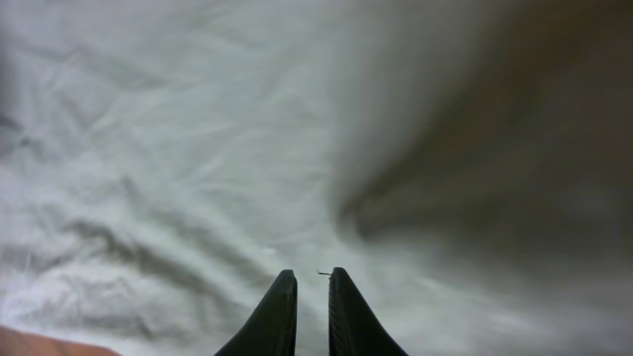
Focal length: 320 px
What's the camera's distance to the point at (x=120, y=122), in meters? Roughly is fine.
about 0.17 meters
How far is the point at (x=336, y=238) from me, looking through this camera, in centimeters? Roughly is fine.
about 13 centimeters
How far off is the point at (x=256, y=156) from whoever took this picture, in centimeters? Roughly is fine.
about 14 centimeters
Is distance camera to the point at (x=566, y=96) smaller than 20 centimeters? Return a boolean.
true
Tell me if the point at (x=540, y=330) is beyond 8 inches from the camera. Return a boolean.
false
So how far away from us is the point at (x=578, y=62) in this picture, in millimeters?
about 87 millimeters
